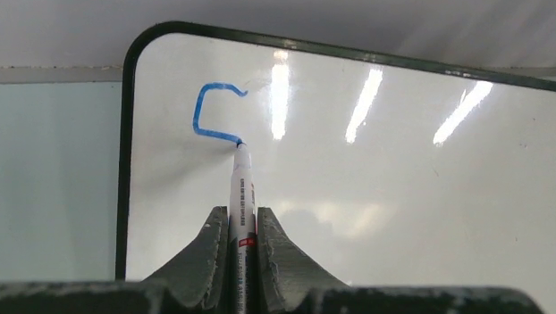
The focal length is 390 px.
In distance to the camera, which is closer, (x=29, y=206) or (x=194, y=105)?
(x=194, y=105)

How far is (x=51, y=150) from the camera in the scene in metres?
0.364

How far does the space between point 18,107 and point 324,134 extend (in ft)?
1.105

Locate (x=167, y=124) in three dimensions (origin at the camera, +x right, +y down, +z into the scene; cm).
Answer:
(-5.7, -1.7, 19.4)

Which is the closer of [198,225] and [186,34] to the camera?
[186,34]

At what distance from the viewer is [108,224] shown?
348 millimetres

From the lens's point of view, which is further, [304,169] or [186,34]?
[304,169]

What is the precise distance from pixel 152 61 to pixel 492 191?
205mm

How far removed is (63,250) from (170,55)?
0.784 feet

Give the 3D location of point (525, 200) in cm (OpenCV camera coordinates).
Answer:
(14.8, 2.6, 24.1)

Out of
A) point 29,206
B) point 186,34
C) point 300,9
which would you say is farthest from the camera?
point 300,9

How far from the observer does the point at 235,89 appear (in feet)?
0.637

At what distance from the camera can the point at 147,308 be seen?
0.033 m

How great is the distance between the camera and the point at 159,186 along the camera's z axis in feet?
0.665

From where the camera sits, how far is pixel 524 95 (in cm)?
22.1

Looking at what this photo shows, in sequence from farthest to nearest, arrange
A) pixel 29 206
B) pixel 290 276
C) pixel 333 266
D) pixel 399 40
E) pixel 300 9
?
1. pixel 399 40
2. pixel 300 9
3. pixel 29 206
4. pixel 333 266
5. pixel 290 276

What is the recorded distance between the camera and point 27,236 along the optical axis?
1.057 feet

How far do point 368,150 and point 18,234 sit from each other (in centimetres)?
30.7

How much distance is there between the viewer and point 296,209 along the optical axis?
0.718 ft

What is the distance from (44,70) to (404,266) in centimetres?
40.6

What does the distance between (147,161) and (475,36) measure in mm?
537

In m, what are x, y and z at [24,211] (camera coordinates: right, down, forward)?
(-0.231, 0.050, 0.331)

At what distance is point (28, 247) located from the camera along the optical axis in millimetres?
319
